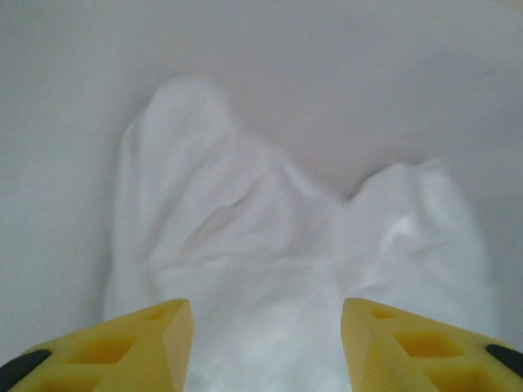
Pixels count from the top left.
need to line the fingers up with the white cloth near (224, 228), which way, left or right? Tell me briefly.
Answer:
Left, I think.
how far till the fingertips are even with the white cloth
Give it in mm. Tell me briefly.
Answer:
Roughly 162 mm.
